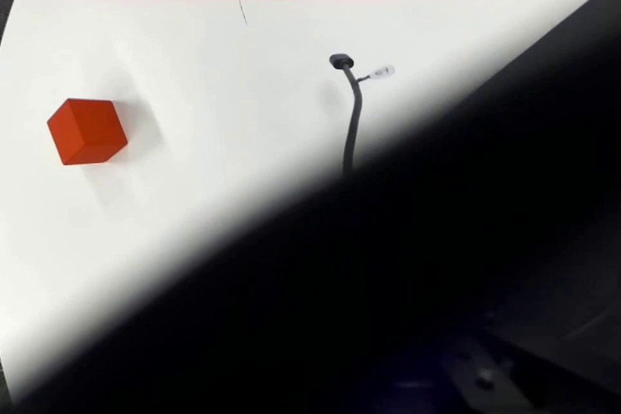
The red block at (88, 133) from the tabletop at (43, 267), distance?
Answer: 30.3 centimeters.
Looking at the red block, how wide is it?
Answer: 7.4 centimeters.
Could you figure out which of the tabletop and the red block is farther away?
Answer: The tabletop.
